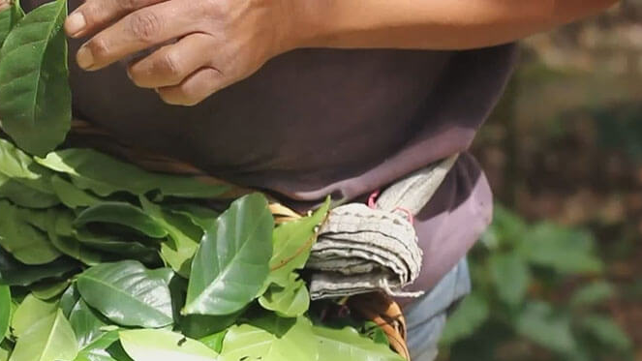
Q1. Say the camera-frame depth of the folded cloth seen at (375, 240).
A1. 1.27 meters

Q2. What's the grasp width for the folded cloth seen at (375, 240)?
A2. 0.10 meters

